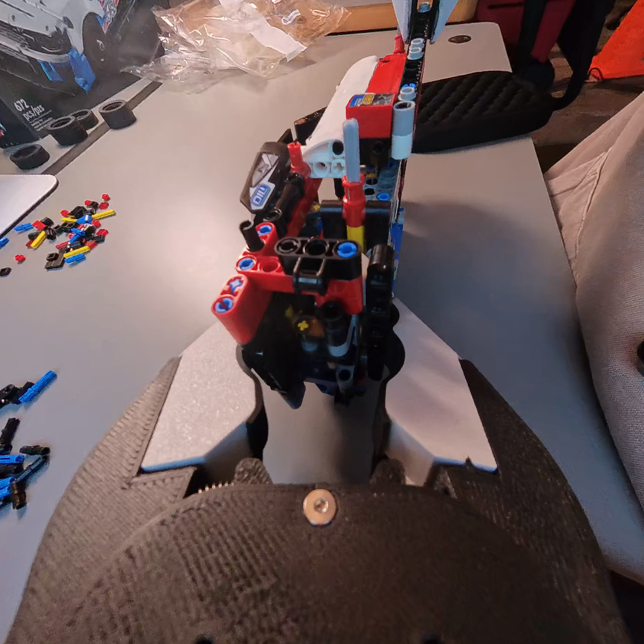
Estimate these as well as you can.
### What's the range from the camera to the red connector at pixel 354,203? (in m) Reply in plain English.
0.091 m, roughly.

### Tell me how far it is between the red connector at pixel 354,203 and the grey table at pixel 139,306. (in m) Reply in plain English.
Just about 0.215 m.

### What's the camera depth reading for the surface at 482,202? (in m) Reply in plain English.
It's roughly 0.247 m from the lens.

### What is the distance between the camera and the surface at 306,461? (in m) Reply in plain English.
0.153 m.

